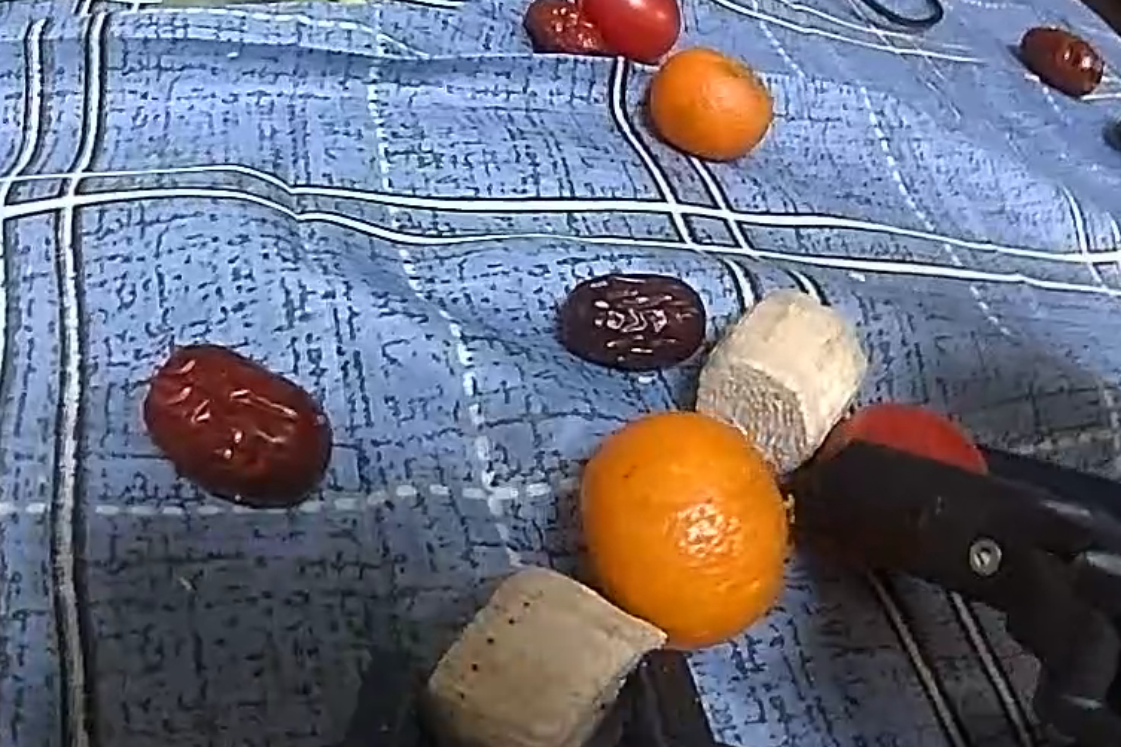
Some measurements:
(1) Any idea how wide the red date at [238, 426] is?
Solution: Approx. 2.1 cm
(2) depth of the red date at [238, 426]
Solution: Approx. 13.6 cm
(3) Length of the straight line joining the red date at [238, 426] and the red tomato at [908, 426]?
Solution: Approx. 11.6 cm
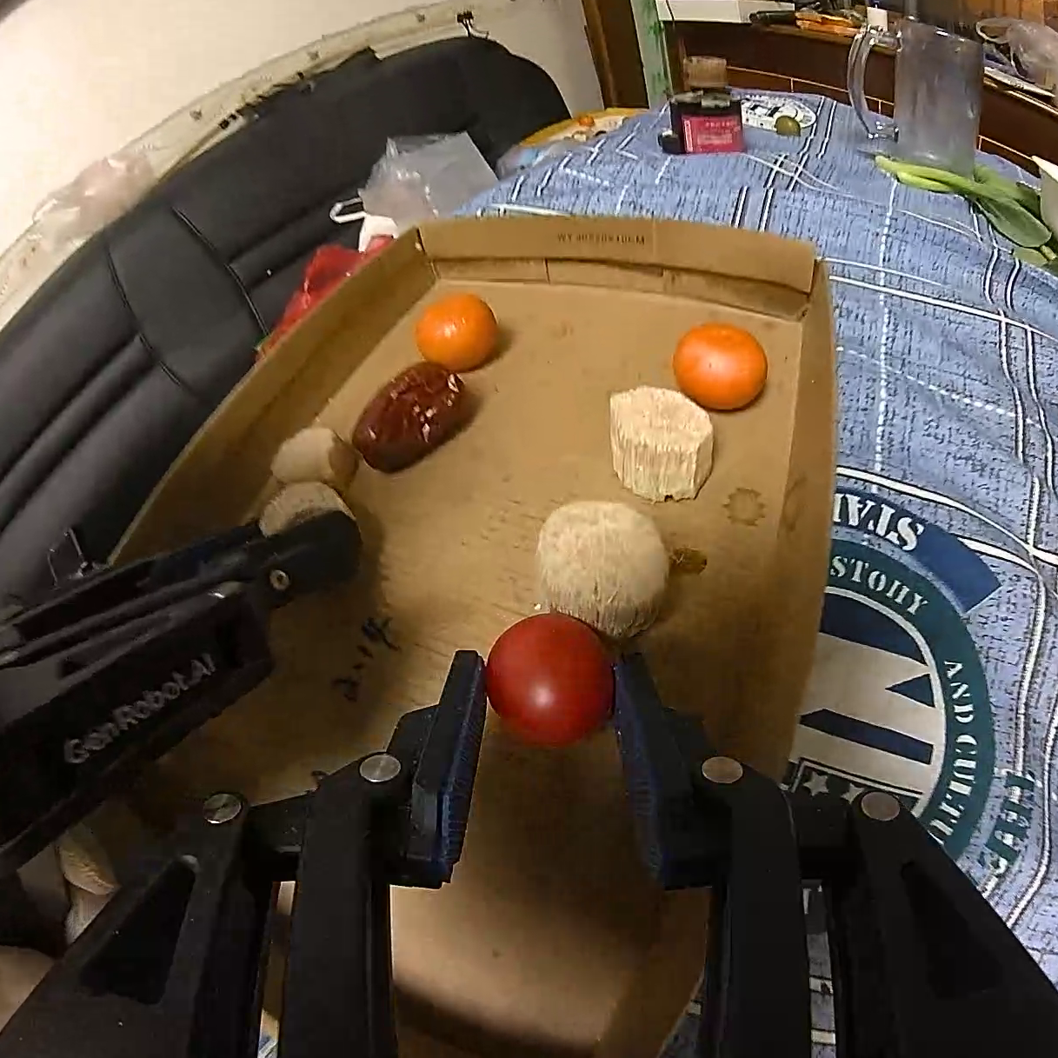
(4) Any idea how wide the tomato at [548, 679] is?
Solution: Approx. 2.7 cm
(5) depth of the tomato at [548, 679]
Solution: Approx. 10.7 cm
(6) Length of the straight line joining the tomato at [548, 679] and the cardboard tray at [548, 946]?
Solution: Approx. 7.1 cm
